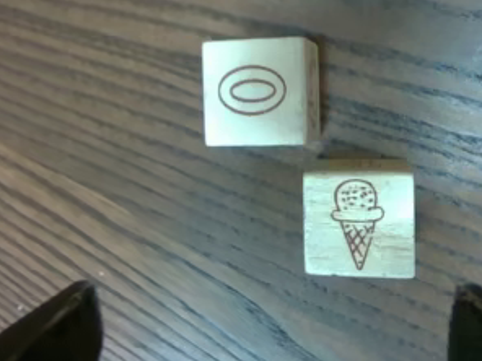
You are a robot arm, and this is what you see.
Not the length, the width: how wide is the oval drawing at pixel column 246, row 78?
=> About 0.019 m.
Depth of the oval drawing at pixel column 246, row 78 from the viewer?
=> I'd say 0.149 m.
